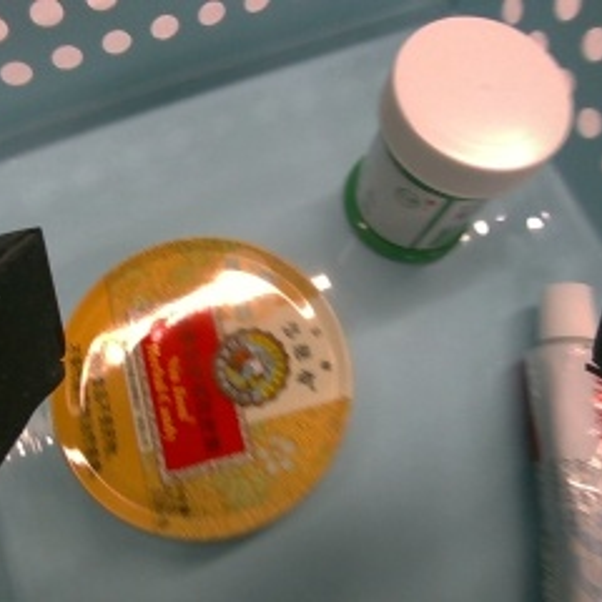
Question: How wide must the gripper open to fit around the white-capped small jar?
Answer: ~3.4 centimeters

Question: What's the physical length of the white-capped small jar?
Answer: ~6.4 centimeters

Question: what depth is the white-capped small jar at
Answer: ~11.6 centimeters

